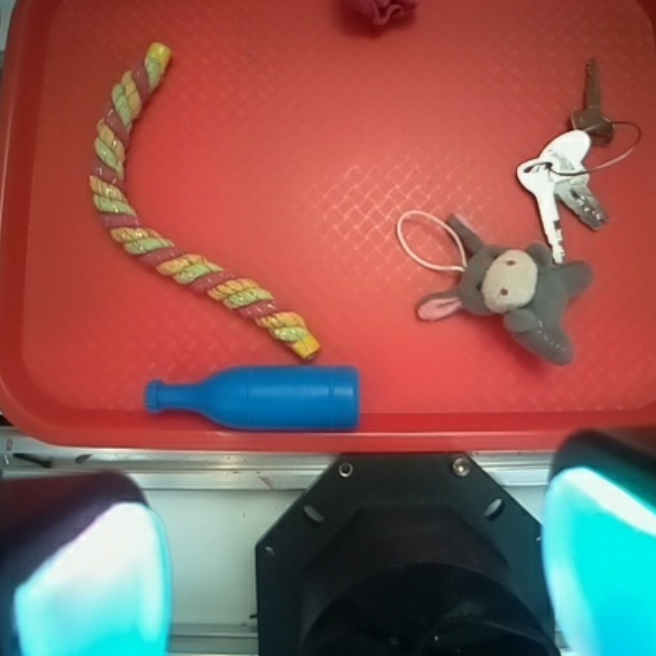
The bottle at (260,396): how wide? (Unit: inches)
Around 1.3 in
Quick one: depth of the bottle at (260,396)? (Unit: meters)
Around 0.254 m
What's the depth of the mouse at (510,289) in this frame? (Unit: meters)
Around 0.258 m
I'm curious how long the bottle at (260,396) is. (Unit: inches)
Around 4.3 in
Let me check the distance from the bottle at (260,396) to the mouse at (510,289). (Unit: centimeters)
Around 13.5 cm
